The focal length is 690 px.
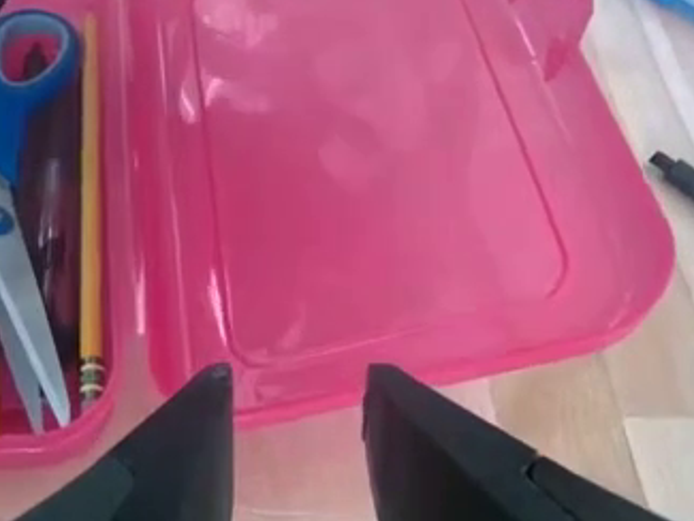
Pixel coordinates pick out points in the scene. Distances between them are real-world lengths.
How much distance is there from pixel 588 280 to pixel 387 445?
111mm

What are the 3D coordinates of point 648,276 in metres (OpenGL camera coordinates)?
(0.071, -0.004, -0.179)

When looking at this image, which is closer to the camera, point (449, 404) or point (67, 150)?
point (449, 404)

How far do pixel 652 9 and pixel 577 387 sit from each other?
0.816 feet

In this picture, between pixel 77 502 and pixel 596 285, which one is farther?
pixel 596 285

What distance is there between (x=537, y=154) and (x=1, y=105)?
18.6 cm

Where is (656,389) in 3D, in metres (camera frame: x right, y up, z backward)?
(0.111, -0.048, -0.271)

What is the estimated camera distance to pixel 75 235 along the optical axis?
0.763ft

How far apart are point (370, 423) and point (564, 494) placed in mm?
36

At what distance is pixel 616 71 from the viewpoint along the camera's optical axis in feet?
1.22

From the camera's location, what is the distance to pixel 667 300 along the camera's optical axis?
0.975ft

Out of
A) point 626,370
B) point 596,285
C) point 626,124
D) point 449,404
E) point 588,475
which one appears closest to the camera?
point 449,404

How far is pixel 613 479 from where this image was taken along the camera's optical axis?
0.807ft

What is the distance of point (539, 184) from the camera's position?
0.680 ft

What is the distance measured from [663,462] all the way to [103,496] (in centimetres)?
23.9

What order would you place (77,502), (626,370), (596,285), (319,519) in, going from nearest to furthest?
(77,502), (596,285), (319,519), (626,370)

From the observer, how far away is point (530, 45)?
0.739 feet

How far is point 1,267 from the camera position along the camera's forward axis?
208 mm

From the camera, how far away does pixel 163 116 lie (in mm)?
247

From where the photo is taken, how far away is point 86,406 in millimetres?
196

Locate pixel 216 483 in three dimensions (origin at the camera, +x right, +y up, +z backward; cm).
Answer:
(-1.7, -2.8, -8.5)

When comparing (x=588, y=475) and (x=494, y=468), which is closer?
(x=494, y=468)

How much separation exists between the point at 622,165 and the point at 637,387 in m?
0.11
